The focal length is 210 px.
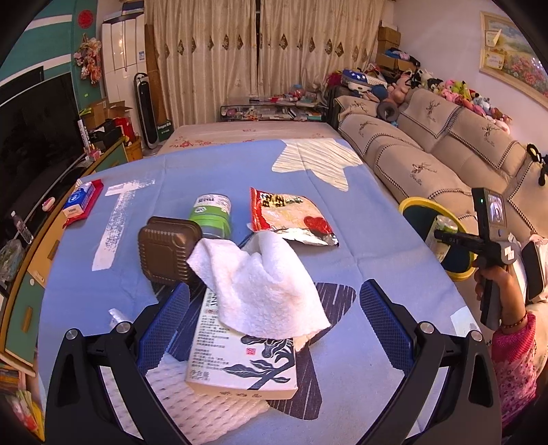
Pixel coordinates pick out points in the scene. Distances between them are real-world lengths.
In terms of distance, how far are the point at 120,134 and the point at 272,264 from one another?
7.428 feet

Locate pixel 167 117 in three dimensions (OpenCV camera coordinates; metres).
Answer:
(-1.397, -1.434, 2.293)

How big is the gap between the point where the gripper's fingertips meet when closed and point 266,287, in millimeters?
15

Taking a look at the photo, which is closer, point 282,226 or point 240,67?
point 282,226

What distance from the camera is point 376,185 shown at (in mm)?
373

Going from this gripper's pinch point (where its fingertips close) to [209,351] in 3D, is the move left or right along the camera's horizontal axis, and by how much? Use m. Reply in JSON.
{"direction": "left", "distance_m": 0.042}

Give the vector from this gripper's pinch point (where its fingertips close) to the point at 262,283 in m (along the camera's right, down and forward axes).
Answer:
(-0.007, 0.006, 0.015)

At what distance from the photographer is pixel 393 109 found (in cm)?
167.6

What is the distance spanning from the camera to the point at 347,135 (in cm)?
175.1

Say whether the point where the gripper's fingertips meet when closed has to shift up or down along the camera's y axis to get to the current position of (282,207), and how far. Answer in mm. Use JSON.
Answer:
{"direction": "up", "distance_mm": 56}

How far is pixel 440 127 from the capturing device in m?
1.210

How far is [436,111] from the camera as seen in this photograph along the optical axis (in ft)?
4.027

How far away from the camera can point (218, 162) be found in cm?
38.3

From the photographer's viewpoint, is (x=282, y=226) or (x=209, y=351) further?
(x=282, y=226)

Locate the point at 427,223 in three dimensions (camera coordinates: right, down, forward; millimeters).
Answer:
(401, -6, 438)

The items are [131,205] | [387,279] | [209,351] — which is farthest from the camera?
[131,205]

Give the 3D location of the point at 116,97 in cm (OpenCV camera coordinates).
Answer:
(-171.4, -141.3, 150.5)

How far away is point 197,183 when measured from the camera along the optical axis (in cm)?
34.1

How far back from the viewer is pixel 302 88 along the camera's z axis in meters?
2.343

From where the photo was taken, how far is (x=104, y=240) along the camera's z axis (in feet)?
0.799

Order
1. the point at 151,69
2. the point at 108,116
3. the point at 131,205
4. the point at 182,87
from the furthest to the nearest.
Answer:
the point at 182,87 > the point at 151,69 > the point at 108,116 > the point at 131,205

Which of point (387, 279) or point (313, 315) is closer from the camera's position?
point (313, 315)

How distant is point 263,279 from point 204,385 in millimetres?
86

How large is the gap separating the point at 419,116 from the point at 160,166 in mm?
2109

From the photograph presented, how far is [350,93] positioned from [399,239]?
7.261 feet

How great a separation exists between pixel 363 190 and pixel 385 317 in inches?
12.39

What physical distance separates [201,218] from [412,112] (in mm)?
2212
